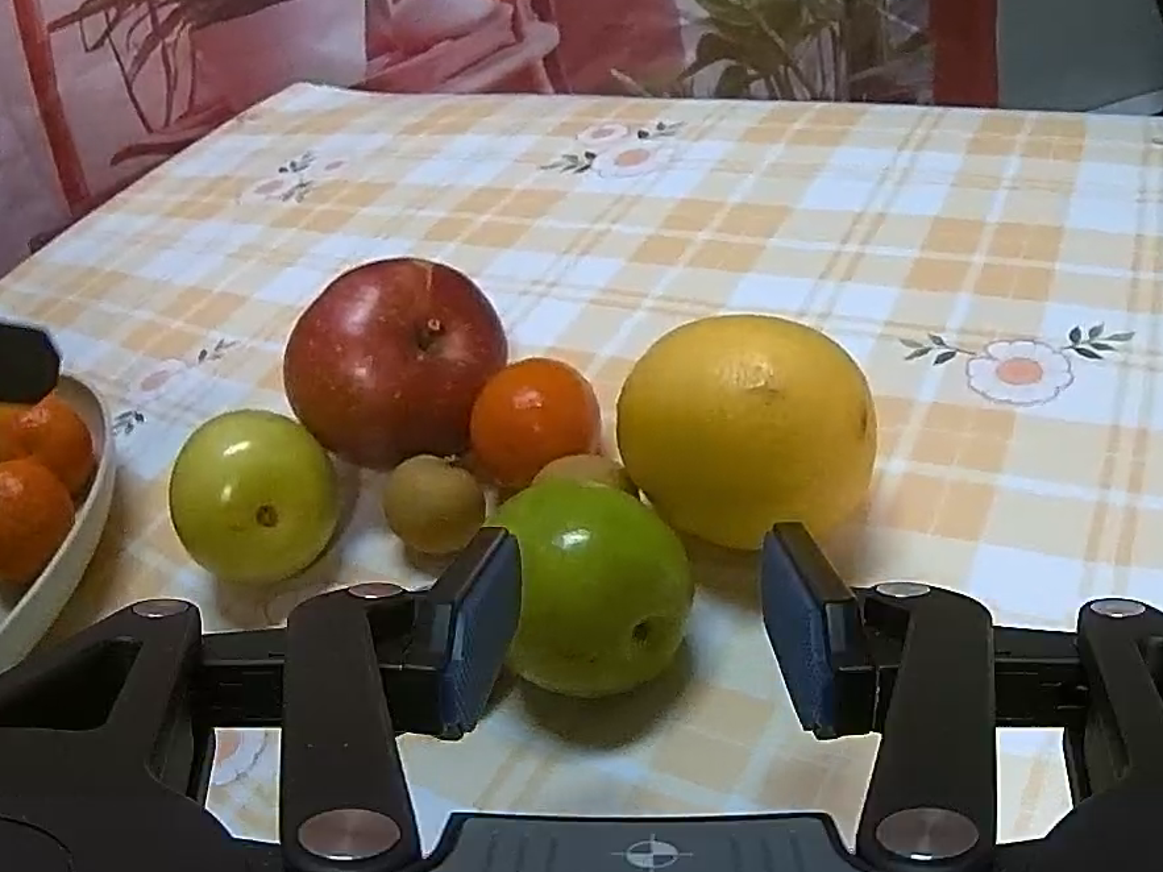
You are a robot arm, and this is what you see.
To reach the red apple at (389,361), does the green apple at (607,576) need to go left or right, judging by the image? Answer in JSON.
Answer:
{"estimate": "left"}
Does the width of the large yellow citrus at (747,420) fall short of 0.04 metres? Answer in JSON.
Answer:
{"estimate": false}
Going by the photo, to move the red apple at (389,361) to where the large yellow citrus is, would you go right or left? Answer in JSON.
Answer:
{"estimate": "right"}
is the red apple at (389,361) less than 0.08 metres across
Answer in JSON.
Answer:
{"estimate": true}
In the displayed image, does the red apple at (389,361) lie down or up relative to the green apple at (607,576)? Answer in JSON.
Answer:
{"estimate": "up"}
